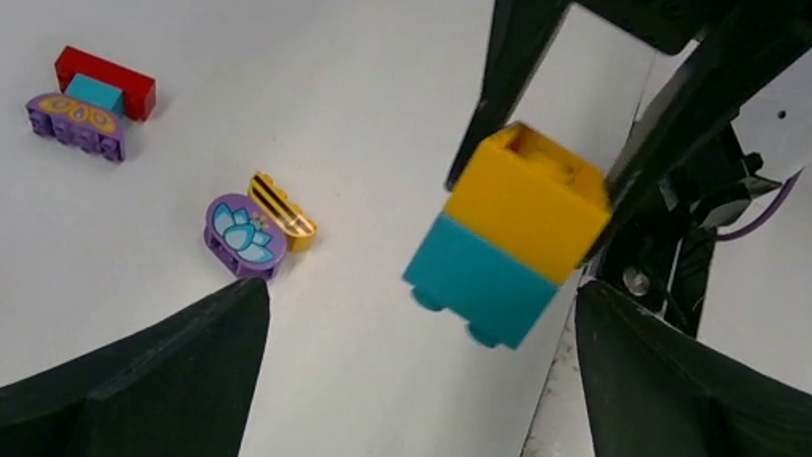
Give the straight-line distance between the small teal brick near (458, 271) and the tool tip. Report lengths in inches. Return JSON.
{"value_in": 0.6}
